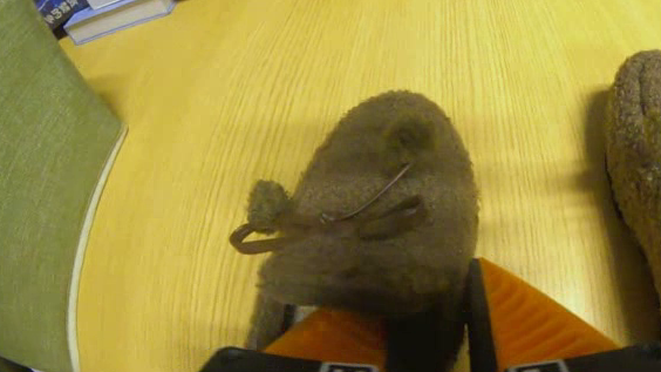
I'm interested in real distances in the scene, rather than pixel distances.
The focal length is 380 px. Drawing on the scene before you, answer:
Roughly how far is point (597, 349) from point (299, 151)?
0.194m

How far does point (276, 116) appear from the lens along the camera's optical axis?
253mm

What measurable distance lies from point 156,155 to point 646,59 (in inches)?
12.66

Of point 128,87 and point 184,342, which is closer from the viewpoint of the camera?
point 184,342

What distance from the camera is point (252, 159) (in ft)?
0.788

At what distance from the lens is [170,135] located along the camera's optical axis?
0.887ft

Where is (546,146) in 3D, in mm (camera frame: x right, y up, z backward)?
(121, 23, -192)

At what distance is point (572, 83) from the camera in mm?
208

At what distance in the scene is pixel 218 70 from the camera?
29.5 centimetres

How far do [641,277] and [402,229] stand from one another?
0.130 metres

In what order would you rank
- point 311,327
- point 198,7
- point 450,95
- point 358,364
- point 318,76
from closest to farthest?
point 358,364 < point 311,327 < point 450,95 < point 318,76 < point 198,7

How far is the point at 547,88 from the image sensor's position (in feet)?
0.692

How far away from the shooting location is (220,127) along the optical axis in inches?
10.28

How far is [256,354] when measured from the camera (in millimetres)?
87

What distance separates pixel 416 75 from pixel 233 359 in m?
0.223

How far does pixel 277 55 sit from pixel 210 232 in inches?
6.43

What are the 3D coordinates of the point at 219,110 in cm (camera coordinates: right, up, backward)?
(-8.3, 5.8, -27.0)

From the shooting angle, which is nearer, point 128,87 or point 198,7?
point 128,87

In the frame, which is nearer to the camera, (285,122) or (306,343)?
(306,343)

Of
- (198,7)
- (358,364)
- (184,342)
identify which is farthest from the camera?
(198,7)

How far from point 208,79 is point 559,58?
27.3 cm

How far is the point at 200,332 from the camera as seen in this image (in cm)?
19.1

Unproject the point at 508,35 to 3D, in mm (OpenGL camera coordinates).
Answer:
(129, 127, -242)
